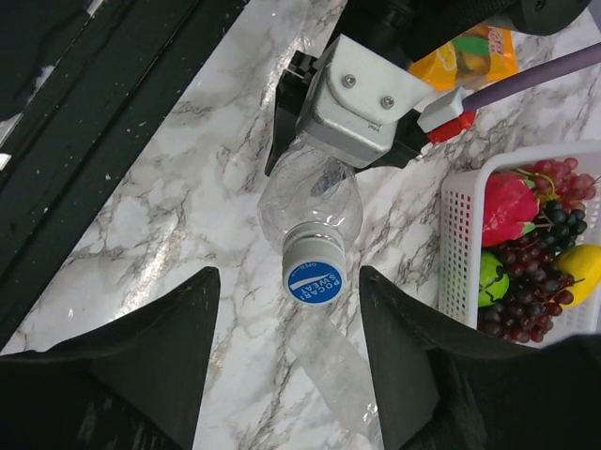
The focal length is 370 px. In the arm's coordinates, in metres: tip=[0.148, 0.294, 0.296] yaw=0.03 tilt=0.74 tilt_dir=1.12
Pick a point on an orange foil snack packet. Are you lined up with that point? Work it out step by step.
Orange foil snack packet: pixel (479, 58)
Where the gripper would land if lowered vertically: (195, 191)
Error right in the picture ~ 0.301 m
Error up in the picture ~ 0.140 m
Picture right, in the arm's axes = (cos(yaw), sin(yaw)) = (cos(0.03), sin(0.03)) = (1.000, 0.030)
Picture up, in the arm's axes = (-sin(yaw), cos(yaw)) = (-0.030, 1.000)
Move = error right * picture right + error up * picture up = 0.301 * (1.000, 0.030) + 0.140 * (-0.030, 1.000) = (0.297, 0.149) m
New position = tip + move = (0.148, 0.294) + (0.297, 0.149) = (0.445, 0.443) m
Length of the move = sqrt(0.297**2 + 0.149**2) = 0.332 m
Lined up (within 0.02 m)? 0.332 >= 0.02, so no
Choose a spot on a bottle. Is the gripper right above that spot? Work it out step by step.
Bottle: pixel (310, 203)
Where the gripper would land if lowered vertically: (195, 191)
Error right in the picture ~ 0.029 m
Error up in the picture ~ 0.020 m (measured parallel to the ground, though from here the point appears below the landing spot)
Picture right, in the arm's axes = (cos(yaw), sin(yaw)) = (cos(0.03), sin(0.03)) = (1.000, 0.030)
Picture up, in the arm's axes = (-sin(yaw), cos(yaw)) = (-0.030, 1.000)
Move = error right * picture right + error up * picture up = 0.029 * (1.000, 0.030) + 0.020 * (-0.030, 1.000) = (0.028, 0.021) m
New position = tip + move = (0.148, 0.294) + (0.028, 0.021) = (0.176, 0.315) m
Length of the move = sqrt(0.028**2 + 0.021**2) = 0.035 m
Lined up (within 0.02 m)? 0.035 >= 0.02, so no
